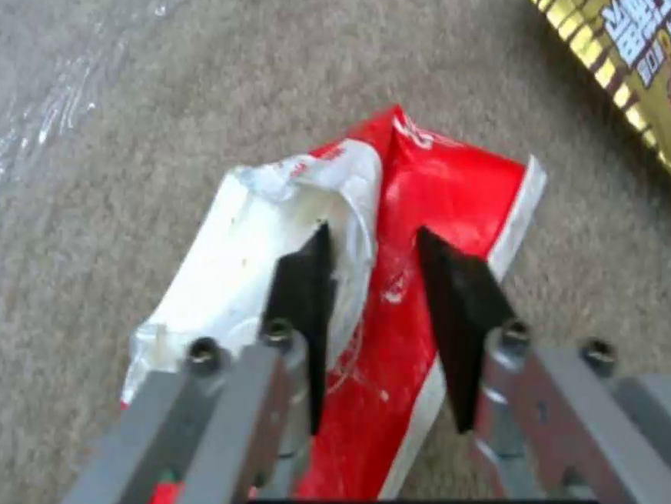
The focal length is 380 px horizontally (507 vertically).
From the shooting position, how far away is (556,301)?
4.73 inches

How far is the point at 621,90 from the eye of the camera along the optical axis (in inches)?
4.44

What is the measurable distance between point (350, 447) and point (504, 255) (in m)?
0.070

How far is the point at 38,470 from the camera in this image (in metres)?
0.146

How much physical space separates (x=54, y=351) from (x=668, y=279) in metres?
0.228

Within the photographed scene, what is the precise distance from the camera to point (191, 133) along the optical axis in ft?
0.561

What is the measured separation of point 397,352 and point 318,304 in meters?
0.033

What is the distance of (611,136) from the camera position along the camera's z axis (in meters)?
0.128

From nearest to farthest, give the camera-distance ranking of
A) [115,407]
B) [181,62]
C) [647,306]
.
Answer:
[647,306], [115,407], [181,62]

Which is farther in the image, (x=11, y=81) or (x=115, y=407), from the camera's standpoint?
(x=11, y=81)

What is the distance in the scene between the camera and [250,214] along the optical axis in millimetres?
129

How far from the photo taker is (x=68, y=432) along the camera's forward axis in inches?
5.81

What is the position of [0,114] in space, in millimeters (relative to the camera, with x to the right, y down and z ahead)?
(-178, -55, 202)

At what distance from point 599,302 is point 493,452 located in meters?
0.062

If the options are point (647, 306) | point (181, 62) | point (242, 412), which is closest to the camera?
point (242, 412)

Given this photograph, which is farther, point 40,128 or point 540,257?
point 40,128

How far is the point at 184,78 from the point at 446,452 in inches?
6.54

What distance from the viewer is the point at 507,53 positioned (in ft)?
0.480

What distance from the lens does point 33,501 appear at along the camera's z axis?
14.4 cm

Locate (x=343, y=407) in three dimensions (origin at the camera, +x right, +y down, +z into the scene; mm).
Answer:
(2, 36, 115)

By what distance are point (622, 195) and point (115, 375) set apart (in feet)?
0.631

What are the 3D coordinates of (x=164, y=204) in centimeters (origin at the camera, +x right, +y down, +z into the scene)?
(-7.4, -1.6, 16.5)

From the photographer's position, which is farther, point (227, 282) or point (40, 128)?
point (40, 128)
